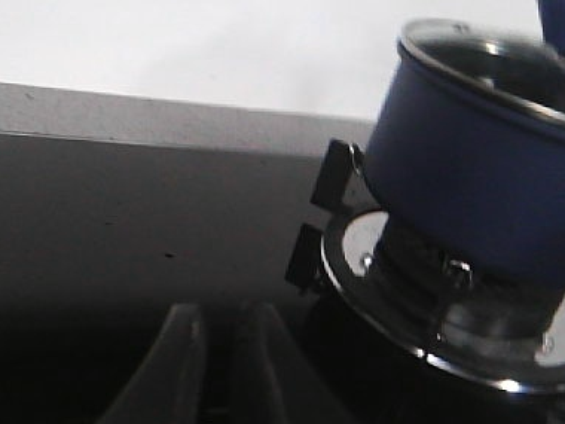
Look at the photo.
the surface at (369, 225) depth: 49.2 centimeters
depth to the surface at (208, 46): 61.2 centimeters
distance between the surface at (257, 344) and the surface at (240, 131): 52.1 centimeters
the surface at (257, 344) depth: 9.1 centimeters
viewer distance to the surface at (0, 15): 53.4 centimeters
